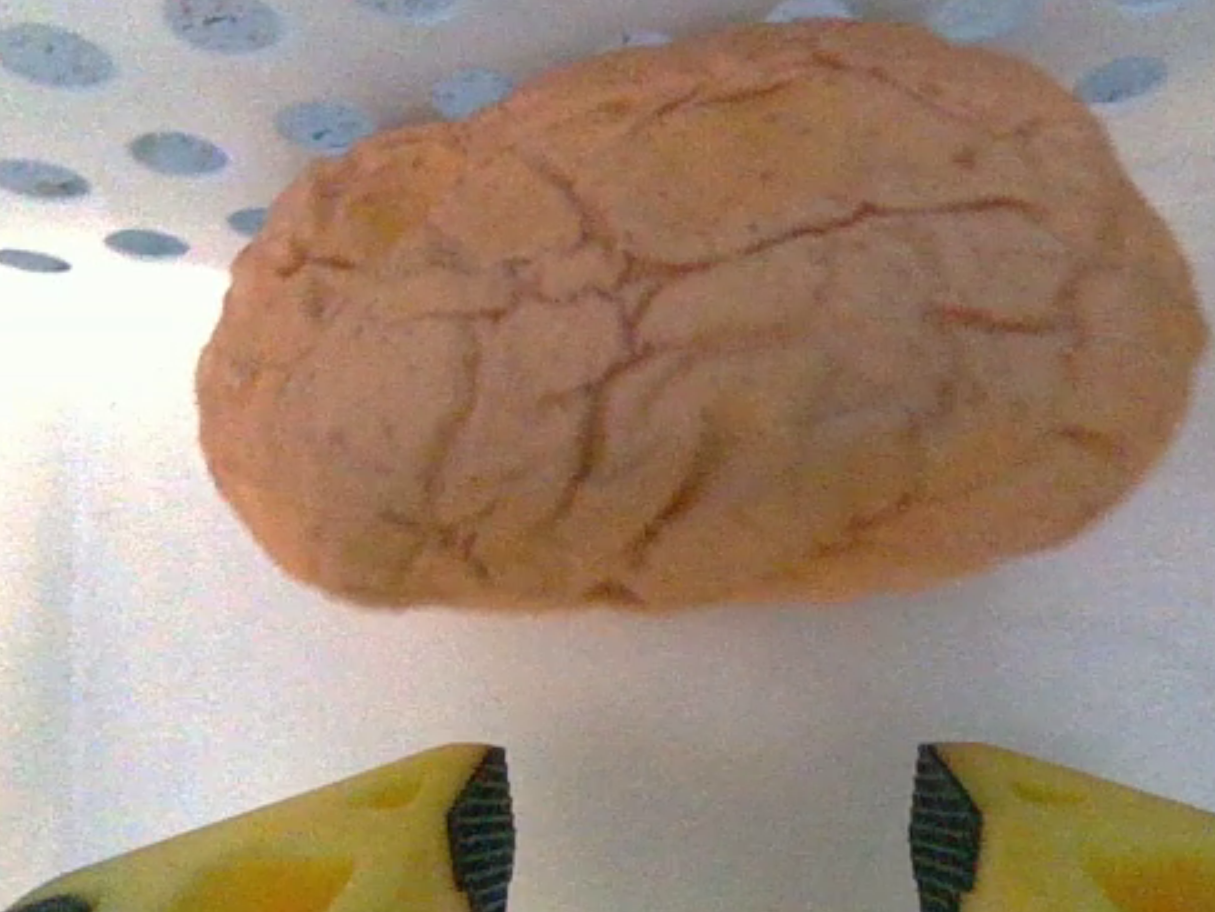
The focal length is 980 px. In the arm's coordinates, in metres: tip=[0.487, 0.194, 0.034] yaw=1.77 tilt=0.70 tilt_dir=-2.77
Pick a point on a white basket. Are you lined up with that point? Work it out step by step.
White basket: pixel (43, 648)
Spot straight below the gripper: (733, 774)
Offset right in the image ≈ -0.090 m
Offset up in the image ≈ 0.013 m
Image right, in the arm's axes = (cos(yaw), sin(yaw)) = (cos(1.77), sin(1.77)) = (-0.198, 0.980)
Image up, in the arm's axes = (-sin(yaw), cos(yaw)) = (-0.980, -0.198)
Move = offset right × image right + offset up × image up = -0.090 × (-0.198, 0.980) + 0.013 × (-0.980, -0.198) = (0.005, -0.091) m
Target = tip + move = (0.487, 0.194) + (0.005, -0.091) = (0.492, 0.103) m
Length of the move = √(0.005² + (-0.091)²) = 0.091 m
Lined up (within 0.02 m)? 0.091 ≥ 0.02, so no
